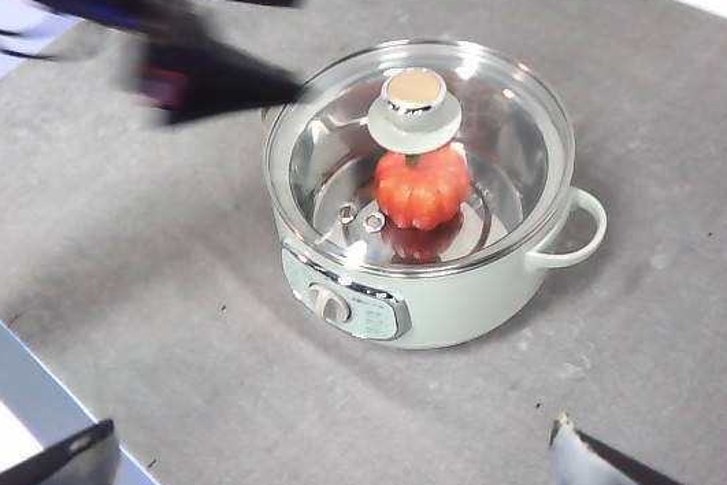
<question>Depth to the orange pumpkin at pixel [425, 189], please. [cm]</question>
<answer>Approx. 50.3 cm</answer>
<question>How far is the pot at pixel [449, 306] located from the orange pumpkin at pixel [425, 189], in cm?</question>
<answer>Approx. 10.4 cm</answer>
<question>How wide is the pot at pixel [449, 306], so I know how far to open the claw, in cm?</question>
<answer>Approx. 23.9 cm</answer>
